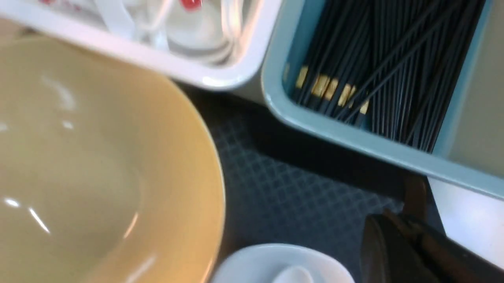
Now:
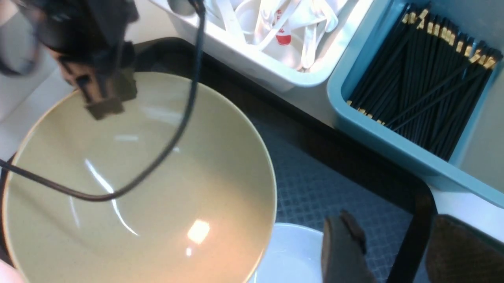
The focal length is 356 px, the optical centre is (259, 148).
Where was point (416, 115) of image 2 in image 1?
[396, 67]
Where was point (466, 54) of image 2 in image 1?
out of view
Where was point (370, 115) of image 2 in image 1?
[334, 84]
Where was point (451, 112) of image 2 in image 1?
[443, 50]
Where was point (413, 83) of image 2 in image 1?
[389, 20]
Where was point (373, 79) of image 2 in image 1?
[333, 26]
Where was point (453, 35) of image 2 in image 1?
out of view
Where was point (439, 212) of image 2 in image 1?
[436, 189]
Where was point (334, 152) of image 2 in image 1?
[295, 144]
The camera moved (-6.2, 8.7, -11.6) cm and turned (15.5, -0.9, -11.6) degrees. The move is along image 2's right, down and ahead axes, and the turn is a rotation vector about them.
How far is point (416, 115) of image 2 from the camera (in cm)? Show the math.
Same point in image 1: (396, 67)
Lens distortion: small
Corrected for the turn = (396, 67) rotated by (-15.5, 0.9, 11.6) degrees = (404, 193)
Shift in y = 193 − 115 = 78 px
Pixels from centre = 193 − 148 = 45 px
Depth = (focal length × move down − pixels from centre × move ahead) ÷ shift = (356 × 8.7 − 45 × (-11.6)) ÷ 78 = (3097.2 − (-522)) ÷ 78 = 3619.2 ÷ 78 = 46.4 cm
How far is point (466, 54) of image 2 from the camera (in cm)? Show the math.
Same point in image 1: out of view, so can't triangulate
Estimated depth ≈ 50.5 cm
